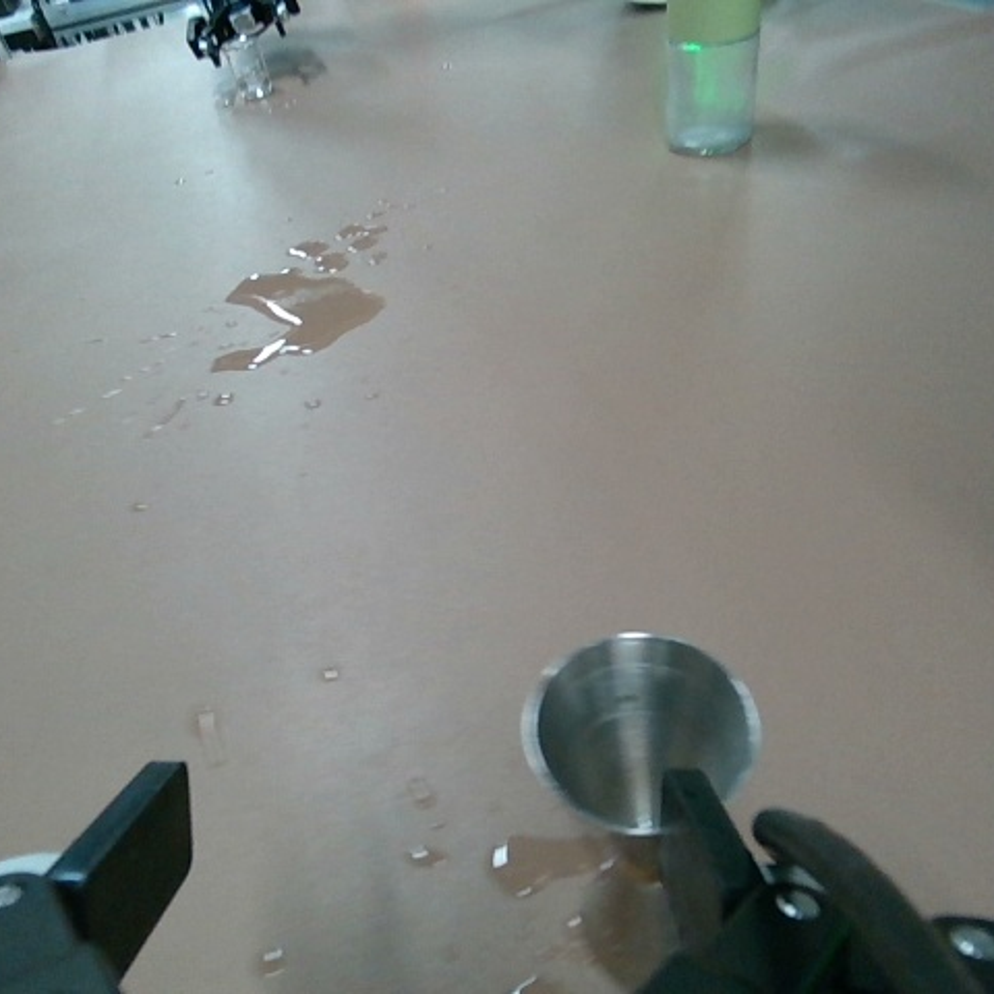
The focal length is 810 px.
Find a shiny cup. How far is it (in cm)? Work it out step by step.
Position in the image: (642, 732)
Opposite edges: (568, 804), (713, 659)
Apparent span = √((713 − 568)² + (804 − 659)²) = 205 px
Actual span ≈ 4.7 cm
Depth = focal length × actual span ÷ apparent span = 810 × 4.7 ÷ 205 = 18.6 cm
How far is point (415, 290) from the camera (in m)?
0.574
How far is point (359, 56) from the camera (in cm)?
107.9
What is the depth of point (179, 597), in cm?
38.4
